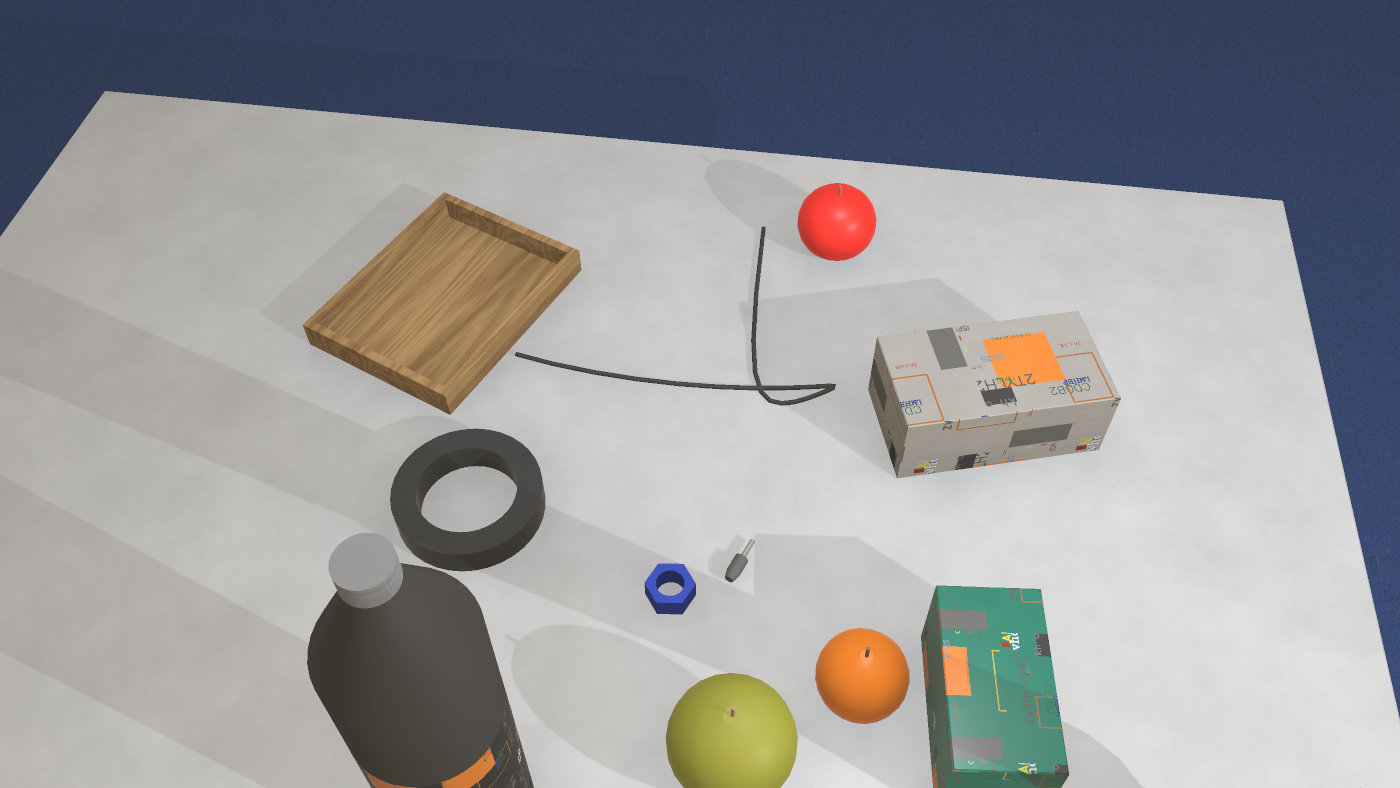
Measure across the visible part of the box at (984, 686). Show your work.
True size ≈ 8.5 cm
Edge pixels: (925, 692), (1054, 681)
Apparent size = √((1054 − 925)² + (692 − 681)²) = 129 px
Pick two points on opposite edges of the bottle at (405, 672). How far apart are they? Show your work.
True size ≈ 8.4 cm
Edge pixels: (320, 698), (491, 647)
Apparent size = √((491 − 320)² + (698 − 647)²) = 178 px
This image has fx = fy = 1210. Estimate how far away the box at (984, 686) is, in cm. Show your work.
Depth = focal length × true size ÷ apparent size = 1210 × 8.5 ÷ 129 = 79.7 cm
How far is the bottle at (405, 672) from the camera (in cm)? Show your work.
Depth = focal length × true size ÷ apparent size = 1210 × 8.4 ÷ 178 = 57.1 cm
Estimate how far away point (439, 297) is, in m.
1.064
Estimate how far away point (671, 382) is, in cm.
100.2
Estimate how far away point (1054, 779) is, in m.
0.731
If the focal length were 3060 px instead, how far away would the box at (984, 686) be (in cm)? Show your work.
Depth = focal length × true size ÷ apparent size = 3060 × 8.5 ÷ 129 = 201.6 cm
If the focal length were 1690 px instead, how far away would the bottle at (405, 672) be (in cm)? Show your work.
Depth = focal length × true size ÷ apparent size = 1690 × 8.4 ÷ 178 = 79.8 cm
